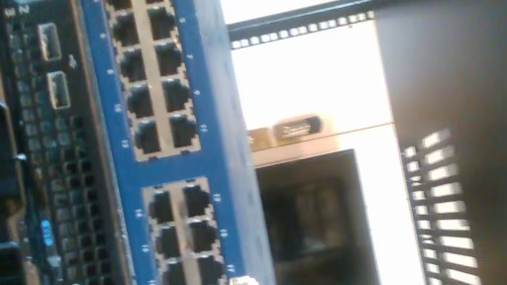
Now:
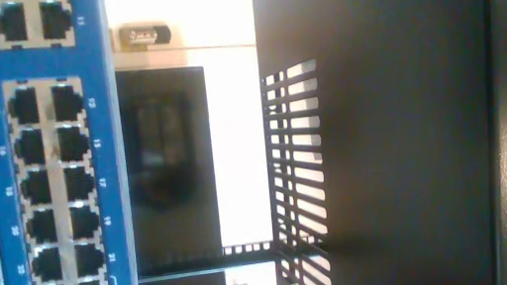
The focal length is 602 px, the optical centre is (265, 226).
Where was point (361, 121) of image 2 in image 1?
[503, 182]
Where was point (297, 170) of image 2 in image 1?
[446, 239]
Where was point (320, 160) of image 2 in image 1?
[467, 227]
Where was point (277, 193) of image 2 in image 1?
[429, 265]
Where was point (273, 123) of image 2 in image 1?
[418, 193]
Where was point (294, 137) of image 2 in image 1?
[439, 205]
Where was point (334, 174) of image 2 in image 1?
[483, 240]
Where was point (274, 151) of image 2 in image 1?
[422, 222]
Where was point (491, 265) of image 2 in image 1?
out of view
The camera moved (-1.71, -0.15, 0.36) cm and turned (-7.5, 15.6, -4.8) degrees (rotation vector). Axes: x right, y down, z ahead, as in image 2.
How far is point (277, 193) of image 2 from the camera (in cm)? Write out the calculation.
In image 1: (429, 265)
Lens distortion: small
With the camera's turn undone = (429, 265) rotated by (7.5, -15.6, 4.8) degrees = (261, 192)
Parallax in x = 261 - 277 = -16 px
Pixels from centre = 261 - 265 = -4 px
Depth = (focal length · move right - pixels from centre · move ahead) / parallax = (602 · (-1.71) - (-4) · 0.36) / (-16) = (-1029.42 - (-1.44)) / (-16) = -1027.98 / (-16) = 64.2 cm
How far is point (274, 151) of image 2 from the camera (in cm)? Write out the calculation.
In image 1: (422, 222)
Lens distortion: small
With the camera's turn undone = (422, 222) rotated by (7.5, -15.6, 4.8) degrees = (258, 150)
Parallax in x = 258 - 274 = -16 px
Pixels from centre = 258 - 265 = -7 px
Depth = (focal length · move right - pixels from centre · move ahead) / parallax = (602 · (-1.71) - (-7) · 0.36) / (-16) = (-1029.42 - (-2.52)) / (-16) = -1026.9 / (-16) = 64.2 cm
